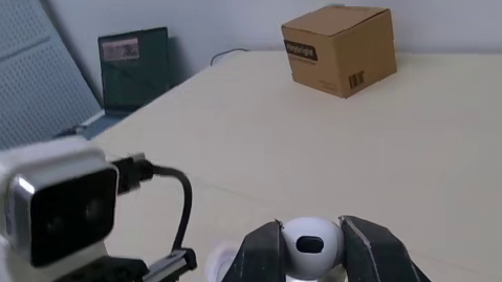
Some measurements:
- In camera depth, does carrying the lid to the white earbud take it farther from the lens or closer to the lens?
= closer
- Up or down: where is the lid in the image relative to the white earbud?
= up
